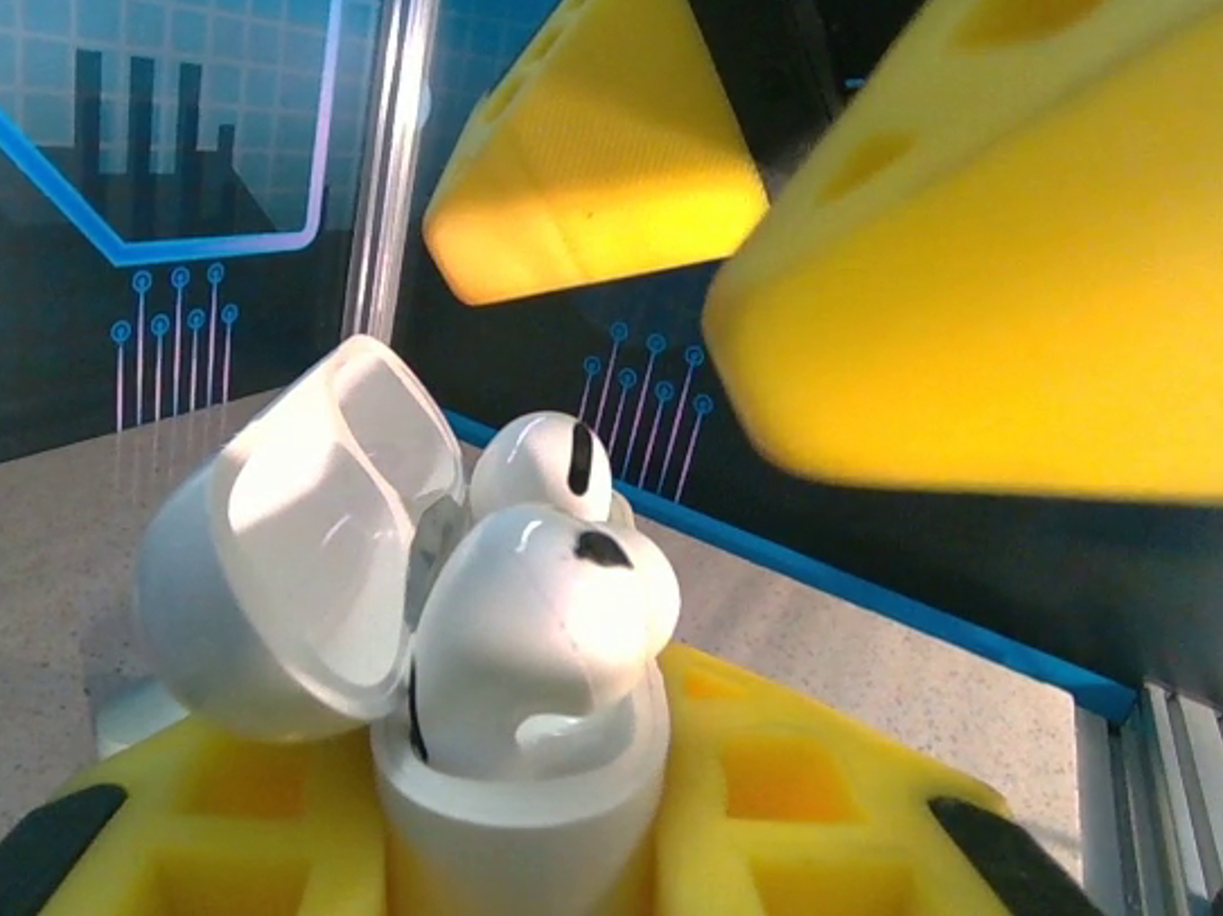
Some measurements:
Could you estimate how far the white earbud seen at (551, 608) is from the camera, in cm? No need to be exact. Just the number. 6
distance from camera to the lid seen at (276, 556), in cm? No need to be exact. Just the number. 6
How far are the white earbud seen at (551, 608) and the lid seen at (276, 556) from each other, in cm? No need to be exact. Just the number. 2
